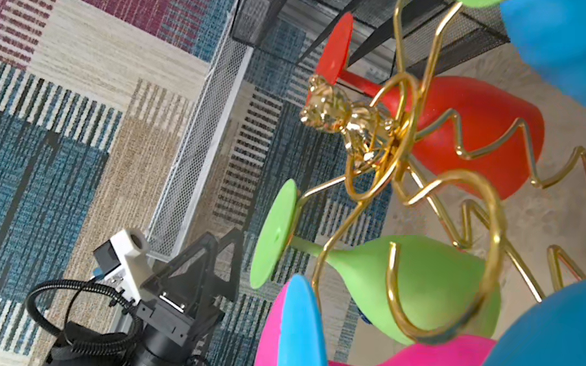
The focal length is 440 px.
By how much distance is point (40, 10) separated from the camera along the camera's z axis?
2.515 ft

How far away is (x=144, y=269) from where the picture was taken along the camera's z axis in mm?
492

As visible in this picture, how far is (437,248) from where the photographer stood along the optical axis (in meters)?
0.315

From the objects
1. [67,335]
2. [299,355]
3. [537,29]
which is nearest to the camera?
[299,355]

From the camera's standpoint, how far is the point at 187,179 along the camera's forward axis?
777mm

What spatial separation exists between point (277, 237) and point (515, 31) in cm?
19.2

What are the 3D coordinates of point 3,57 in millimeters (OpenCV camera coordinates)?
(-456, -185, 746)

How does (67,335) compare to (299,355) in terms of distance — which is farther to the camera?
(67,335)

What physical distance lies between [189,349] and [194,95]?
487 mm

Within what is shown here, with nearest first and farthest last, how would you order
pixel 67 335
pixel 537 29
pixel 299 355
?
pixel 299 355
pixel 537 29
pixel 67 335

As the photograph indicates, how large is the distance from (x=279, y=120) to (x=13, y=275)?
1.652 ft

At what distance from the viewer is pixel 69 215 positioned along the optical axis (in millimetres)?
753

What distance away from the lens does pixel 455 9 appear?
0.170 meters

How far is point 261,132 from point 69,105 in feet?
1.068

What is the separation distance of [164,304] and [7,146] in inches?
18.87

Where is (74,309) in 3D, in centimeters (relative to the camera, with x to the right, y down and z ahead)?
(-35.0, 19.5, 73.8)

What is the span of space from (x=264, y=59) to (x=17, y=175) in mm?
457

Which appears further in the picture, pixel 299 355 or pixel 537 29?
pixel 537 29

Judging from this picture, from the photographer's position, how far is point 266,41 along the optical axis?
87.0 cm

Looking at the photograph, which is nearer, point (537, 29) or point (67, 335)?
point (537, 29)

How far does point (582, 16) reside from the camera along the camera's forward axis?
0.759 feet

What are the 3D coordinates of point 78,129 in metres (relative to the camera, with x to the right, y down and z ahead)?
(-0.353, -0.082, 0.768)

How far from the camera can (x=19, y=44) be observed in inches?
29.68
